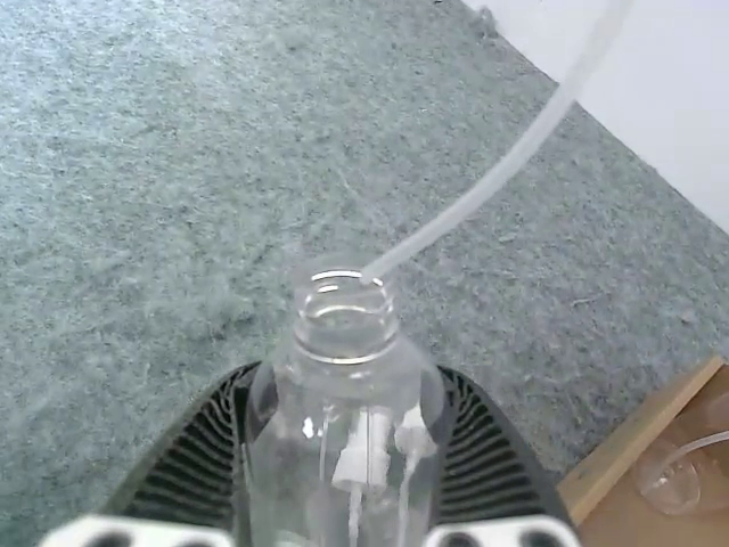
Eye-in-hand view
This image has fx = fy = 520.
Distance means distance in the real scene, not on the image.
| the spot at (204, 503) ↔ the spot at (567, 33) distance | 0.47m |
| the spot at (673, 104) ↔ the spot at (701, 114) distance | 0.02m |
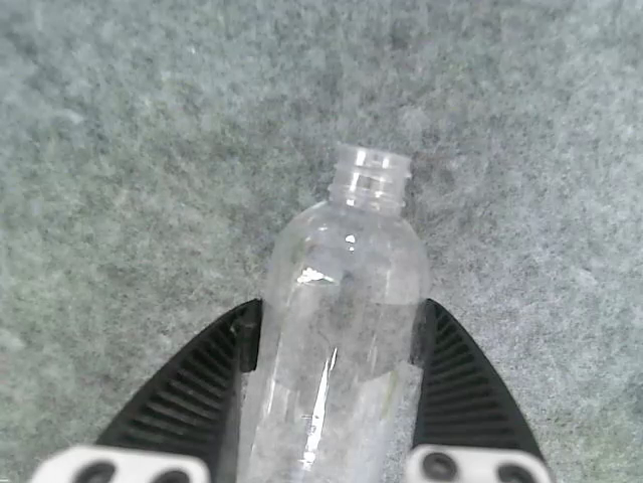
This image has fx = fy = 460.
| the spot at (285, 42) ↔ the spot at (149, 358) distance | 0.10m |
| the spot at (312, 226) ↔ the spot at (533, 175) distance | 0.07m |
